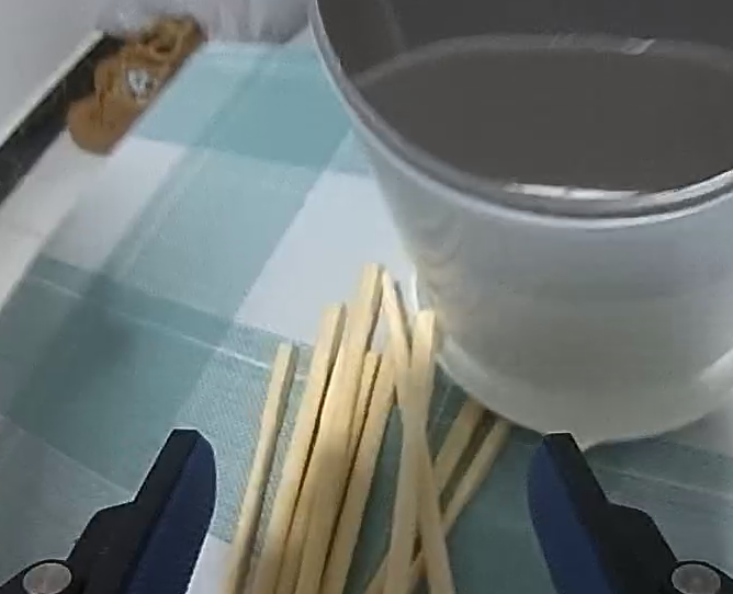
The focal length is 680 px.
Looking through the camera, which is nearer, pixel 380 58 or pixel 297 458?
pixel 380 58

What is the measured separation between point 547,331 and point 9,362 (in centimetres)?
21.3

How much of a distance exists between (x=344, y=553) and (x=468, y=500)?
0.04m

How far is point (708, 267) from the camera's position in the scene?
0.355 ft

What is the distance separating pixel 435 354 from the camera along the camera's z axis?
0.20 m

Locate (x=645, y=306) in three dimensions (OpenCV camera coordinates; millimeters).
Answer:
(52, 2, 119)

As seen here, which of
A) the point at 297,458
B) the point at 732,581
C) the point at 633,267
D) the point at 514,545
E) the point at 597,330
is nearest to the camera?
the point at 732,581

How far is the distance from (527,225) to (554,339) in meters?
0.04

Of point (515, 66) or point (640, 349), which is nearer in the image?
point (515, 66)

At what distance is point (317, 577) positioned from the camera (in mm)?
173

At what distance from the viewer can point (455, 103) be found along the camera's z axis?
0.384 ft

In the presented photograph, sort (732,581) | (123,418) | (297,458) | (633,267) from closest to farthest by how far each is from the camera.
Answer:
(732,581) < (633,267) < (297,458) < (123,418)

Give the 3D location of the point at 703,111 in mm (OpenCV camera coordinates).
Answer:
(57, -31, 101)

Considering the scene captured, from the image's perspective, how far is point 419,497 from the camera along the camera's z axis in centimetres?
18.1

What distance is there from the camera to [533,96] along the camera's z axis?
0.376 feet

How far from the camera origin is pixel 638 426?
0.16 metres

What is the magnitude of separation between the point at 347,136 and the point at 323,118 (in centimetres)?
1.8

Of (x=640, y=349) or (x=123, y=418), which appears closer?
(x=640, y=349)

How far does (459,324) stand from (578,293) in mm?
50

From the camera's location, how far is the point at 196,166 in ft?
0.93

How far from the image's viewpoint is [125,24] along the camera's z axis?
105.3 cm

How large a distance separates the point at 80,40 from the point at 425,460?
3.772 ft

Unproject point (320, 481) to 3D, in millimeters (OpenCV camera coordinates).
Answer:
(-13, 53, 189)
